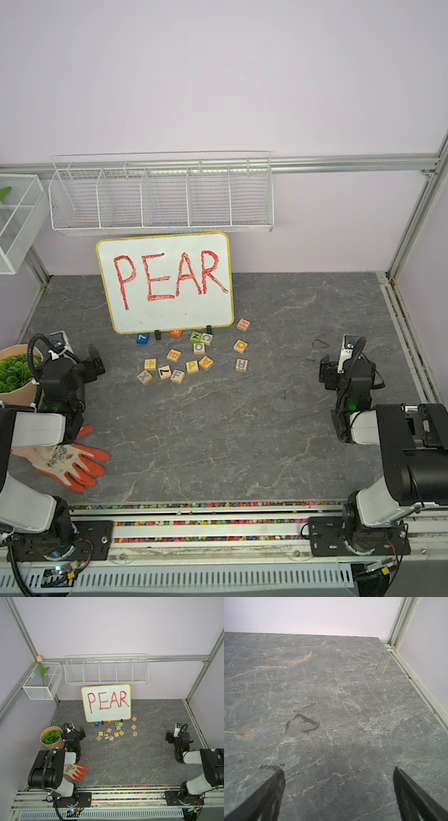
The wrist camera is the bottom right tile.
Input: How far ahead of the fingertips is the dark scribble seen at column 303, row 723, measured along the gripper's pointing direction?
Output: About 9.9 centimeters.
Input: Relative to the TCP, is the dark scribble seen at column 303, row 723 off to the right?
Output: No.
